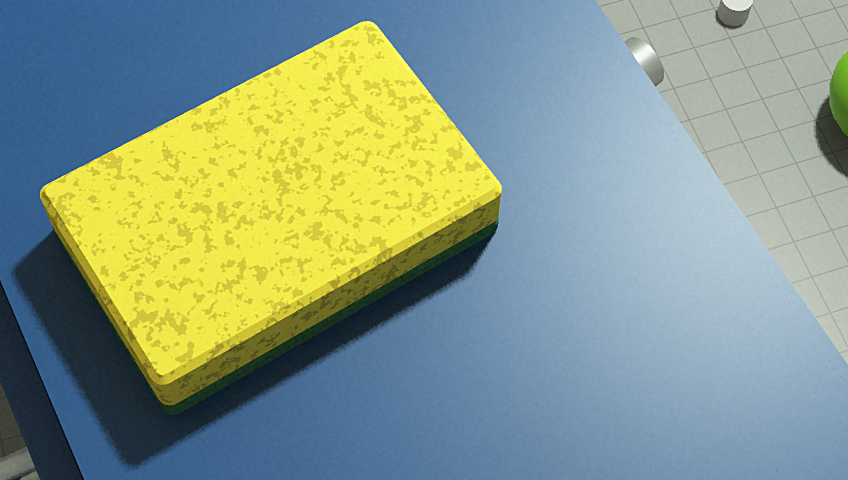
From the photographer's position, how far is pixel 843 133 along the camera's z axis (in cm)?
93.1

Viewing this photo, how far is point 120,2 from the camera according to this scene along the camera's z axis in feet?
1.676

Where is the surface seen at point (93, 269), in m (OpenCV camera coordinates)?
(-0.092, 0.008, 0.436)

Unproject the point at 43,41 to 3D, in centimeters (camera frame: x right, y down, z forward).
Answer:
(-12.3, -6.4, 50.3)

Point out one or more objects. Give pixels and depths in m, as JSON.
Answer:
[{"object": "sponge", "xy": [271, 213], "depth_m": 0.445}]

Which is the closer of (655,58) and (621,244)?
(621,244)

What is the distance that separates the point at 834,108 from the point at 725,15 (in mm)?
101

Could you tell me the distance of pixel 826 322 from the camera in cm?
87.0

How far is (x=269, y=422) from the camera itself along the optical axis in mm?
440

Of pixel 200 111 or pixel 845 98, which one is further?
pixel 845 98

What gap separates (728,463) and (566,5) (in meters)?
0.163

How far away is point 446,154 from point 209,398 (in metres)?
0.098

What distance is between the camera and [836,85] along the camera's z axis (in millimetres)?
897

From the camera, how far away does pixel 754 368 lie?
449mm

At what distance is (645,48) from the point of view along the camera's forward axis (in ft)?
3.015

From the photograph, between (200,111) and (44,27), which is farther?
(44,27)

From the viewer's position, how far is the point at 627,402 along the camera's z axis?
44.4cm

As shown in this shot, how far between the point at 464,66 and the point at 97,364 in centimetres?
15.0
